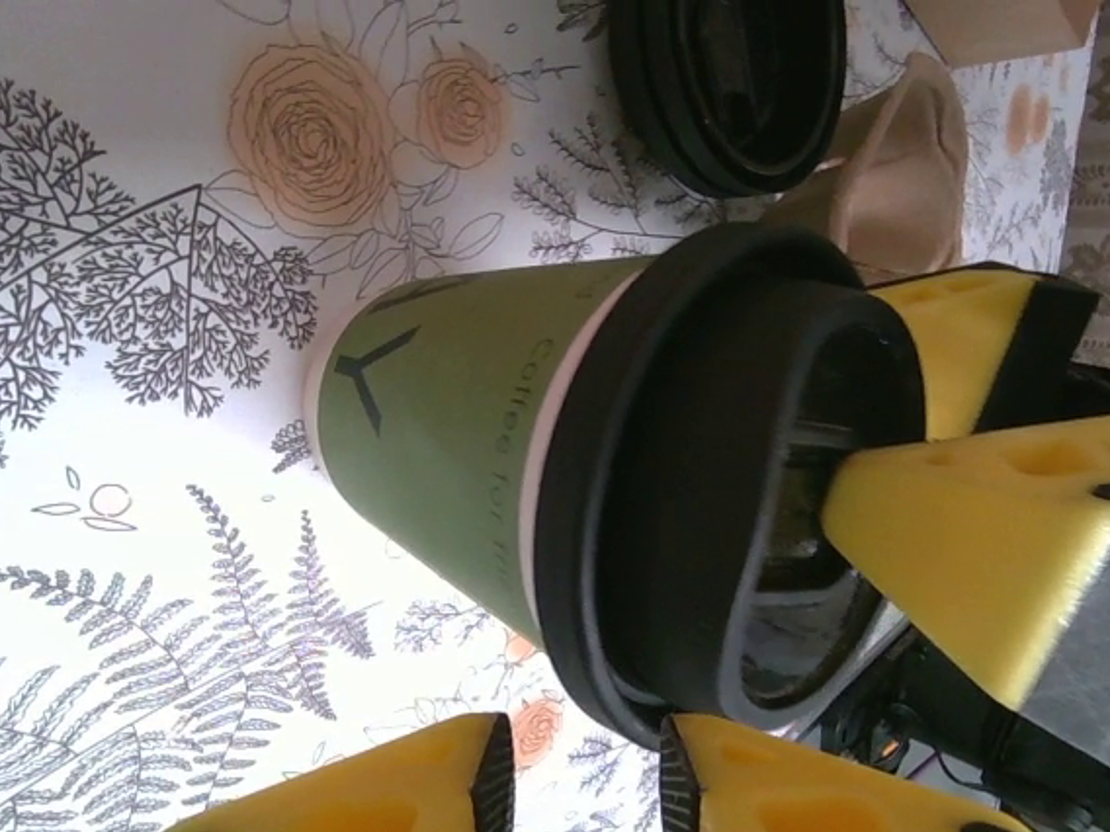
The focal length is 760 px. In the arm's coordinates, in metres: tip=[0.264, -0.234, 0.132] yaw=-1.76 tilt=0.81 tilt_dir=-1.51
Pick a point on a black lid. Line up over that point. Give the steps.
Black lid: at (729, 86)
Spot straight below the gripper: (218, 528)
Offset right in the image ~ 0.161 m
Offset up in the image ~ 0.109 m
Image right, in the arm's axes = (cos(yaw), sin(yaw)) = (cos(-1.76), sin(-1.76)) = (-0.188, -0.982)
Image up, in the arm's axes = (-sin(yaw), cos(yaw)) = (0.982, -0.188)
Move = offset right * image right + offset up * image up = 0.161 * (-0.188, -0.982) + 0.109 * (0.982, -0.188) = (0.077, -0.179) m
Target = tip + move = (0.264, -0.234) + (0.077, -0.179) = (0.341, -0.413) m
Distance to move = sqrt(0.077**2 + (-0.179)**2) = 0.195 m
Already lined up (within 0.02 m)? 0.195 >= 0.02, so no
